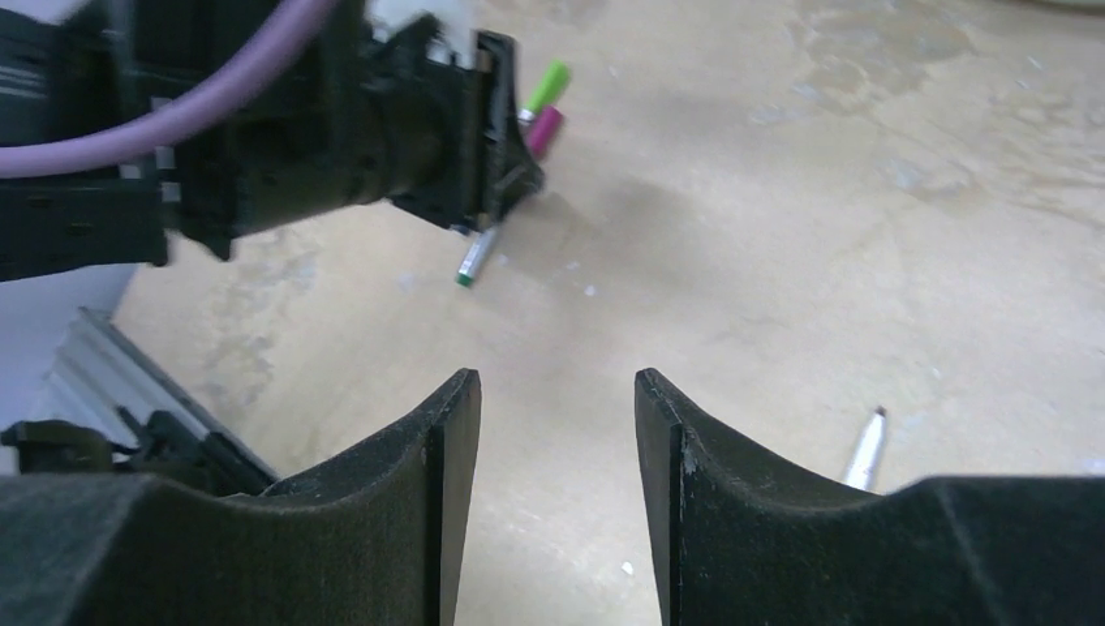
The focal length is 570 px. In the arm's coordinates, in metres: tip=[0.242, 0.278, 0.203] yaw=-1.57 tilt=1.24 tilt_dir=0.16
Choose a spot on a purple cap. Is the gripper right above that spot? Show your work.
Purple cap: pixel (546, 124)
Where the gripper would land: (704, 440)
Gap right in the picture ≈ -0.086 m
Gap up in the picture ≈ 0.216 m
Picture right, in the arm's axes = (cos(yaw), sin(yaw)) = (cos(-1.57), sin(-1.57)) = (0.001, -1.000)
Picture up, in the arm's axes = (-sin(yaw), cos(yaw)) = (1.000, 0.001)
Move = gap right × picture right + gap up × picture up = -0.086 × (0.001, -1.000) + 0.216 × (1.000, 0.001) = (0.216, 0.086) m
New position = tip + move = (0.242, 0.278) + (0.216, 0.086) = (0.458, 0.364) m
Length of the move = √(0.216² + 0.086²) = 0.232 m
Lined up (within 0.02 m)? 0.232 ≥ 0.02, so no
